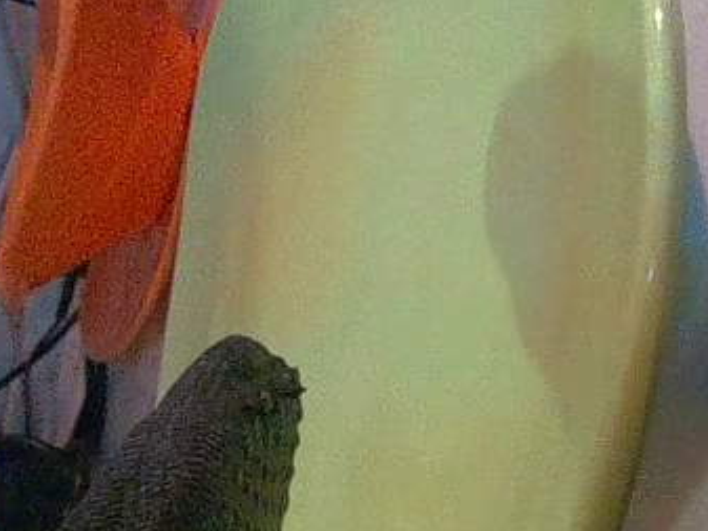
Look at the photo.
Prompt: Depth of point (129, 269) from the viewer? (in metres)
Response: around 0.393 m

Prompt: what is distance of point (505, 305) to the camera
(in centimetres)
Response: around 12.8 cm

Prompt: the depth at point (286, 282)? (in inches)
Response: around 9.0 in

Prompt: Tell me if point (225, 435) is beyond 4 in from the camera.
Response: nope

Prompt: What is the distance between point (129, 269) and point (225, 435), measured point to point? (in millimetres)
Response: around 324 mm

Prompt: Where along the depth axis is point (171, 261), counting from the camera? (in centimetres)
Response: around 35.1 cm

